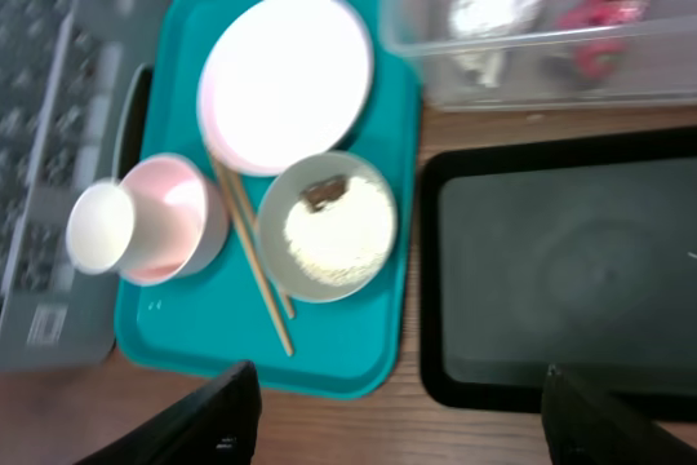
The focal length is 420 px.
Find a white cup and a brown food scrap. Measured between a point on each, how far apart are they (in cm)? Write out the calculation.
White cup: at (132, 233), depth ≈ 33.4 cm
Brown food scrap: at (323, 193), depth ≈ 35.6 cm
Gap across the image ≈ 15.4 cm
Depth gap = 35.6 − 33.4 = 2.2 cm
Distance = √(gap across the image² + depth gap²) = √(15.4² + 2.2²) = 15.6 cm
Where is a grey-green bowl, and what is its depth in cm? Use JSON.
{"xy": [315, 168], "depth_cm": 35.5}
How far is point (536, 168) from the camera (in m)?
0.330
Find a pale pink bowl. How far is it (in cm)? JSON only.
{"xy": [165, 176], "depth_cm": 40.8}
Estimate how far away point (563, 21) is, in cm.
30.9
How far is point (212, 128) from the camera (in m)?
0.417
